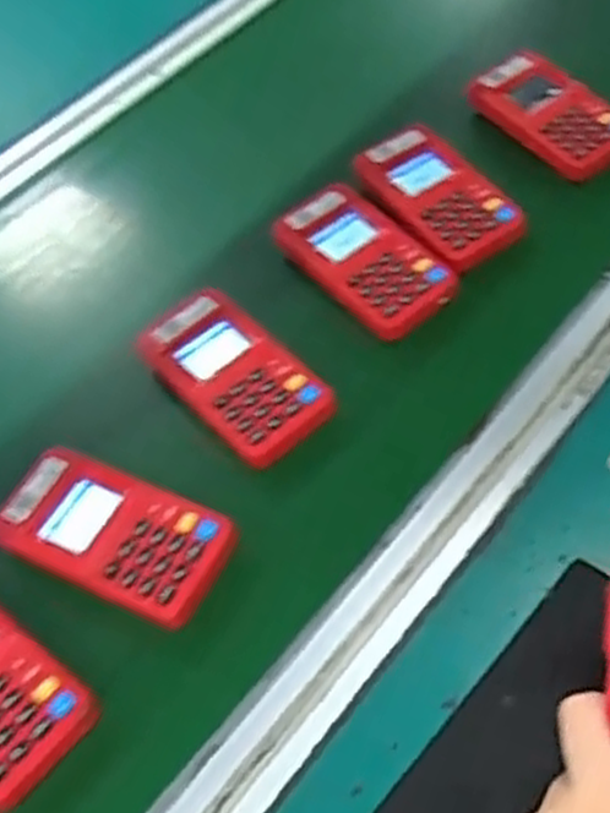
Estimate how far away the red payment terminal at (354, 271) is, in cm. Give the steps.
Opposite edges: (298, 204), (429, 317)
Physical span: about 11.3 cm
Apparent span = sqrt((429 - 298)^2 + (317 - 204)^2) = 173 px
Focal length: about 930 px
Distance = focal length * physical span / apparent span = 930 * 11.3 / 173 = 60.7 cm
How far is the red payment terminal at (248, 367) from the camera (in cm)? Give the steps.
Opposite edges: (168, 310), (304, 440)
Physical span: about 11.2 cm
Apparent span = sqrt((304 - 168)^2 + (440 - 310)^2) = 188 px
Distance = focal length * physical span / apparent span = 930 * 11.2 / 188 = 55.4 cm
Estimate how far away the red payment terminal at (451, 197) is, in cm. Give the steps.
Opposite edges: (377, 142), (503, 250)
Physical span: about 11.3 cm
Apparent span = sqrt((503 - 377)^2 + (250 - 142)^2) = 166 px
Distance = focal length * physical span / apparent span = 930 * 11.3 / 166 = 63.3 cm
